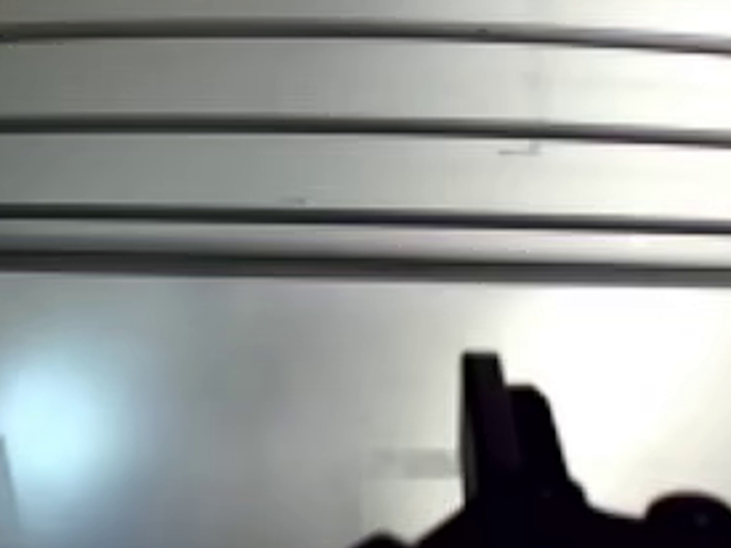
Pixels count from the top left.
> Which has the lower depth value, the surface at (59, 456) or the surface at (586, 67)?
The surface at (586, 67)
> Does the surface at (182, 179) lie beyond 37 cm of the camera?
Yes
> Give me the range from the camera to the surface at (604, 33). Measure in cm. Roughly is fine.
50 cm
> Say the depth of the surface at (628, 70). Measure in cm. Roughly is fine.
50 cm
